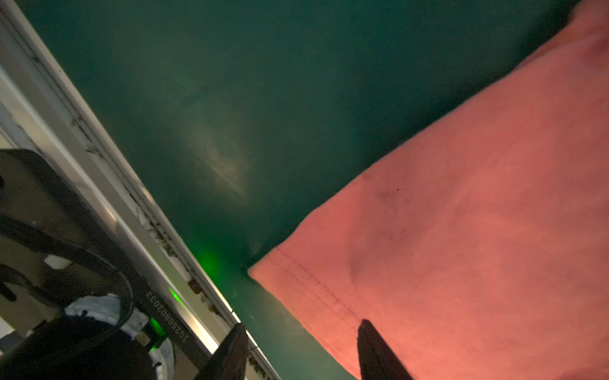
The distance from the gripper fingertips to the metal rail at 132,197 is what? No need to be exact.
10 cm
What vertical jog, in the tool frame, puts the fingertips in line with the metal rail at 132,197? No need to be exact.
up: 4 cm
